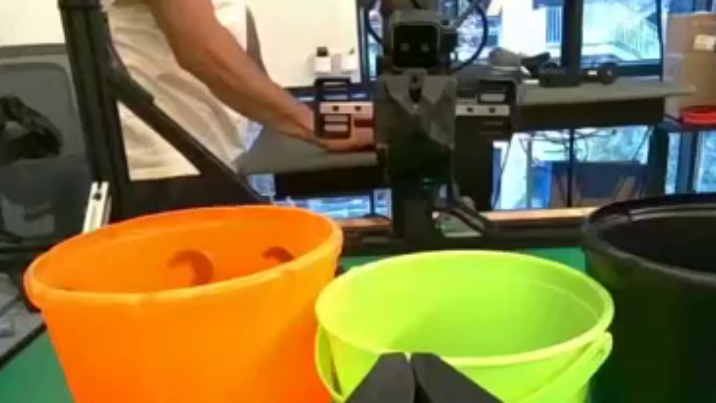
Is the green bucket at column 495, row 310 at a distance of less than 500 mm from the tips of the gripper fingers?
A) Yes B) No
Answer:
A
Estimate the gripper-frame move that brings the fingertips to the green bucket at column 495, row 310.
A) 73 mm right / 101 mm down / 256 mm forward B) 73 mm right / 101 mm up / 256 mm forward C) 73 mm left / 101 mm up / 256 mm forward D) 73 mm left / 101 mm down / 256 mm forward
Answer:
A
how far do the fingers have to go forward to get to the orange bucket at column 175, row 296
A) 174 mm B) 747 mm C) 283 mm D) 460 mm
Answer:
A
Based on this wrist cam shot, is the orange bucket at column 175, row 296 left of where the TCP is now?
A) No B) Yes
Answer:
B
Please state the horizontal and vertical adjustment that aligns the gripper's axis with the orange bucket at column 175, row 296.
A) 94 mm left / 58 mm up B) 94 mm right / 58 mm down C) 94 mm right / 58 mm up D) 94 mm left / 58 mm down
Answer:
D
